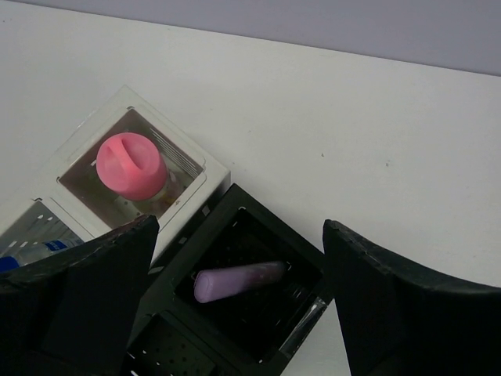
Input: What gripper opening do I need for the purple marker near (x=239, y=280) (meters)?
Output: 0.023
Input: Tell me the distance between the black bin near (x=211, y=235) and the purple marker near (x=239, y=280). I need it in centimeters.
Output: 5.1
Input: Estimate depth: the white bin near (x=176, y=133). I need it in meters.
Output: 0.229
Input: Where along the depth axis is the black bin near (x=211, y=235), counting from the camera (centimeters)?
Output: 21.5
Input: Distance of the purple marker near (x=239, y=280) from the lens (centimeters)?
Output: 24.2
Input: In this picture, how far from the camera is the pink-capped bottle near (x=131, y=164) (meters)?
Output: 0.193
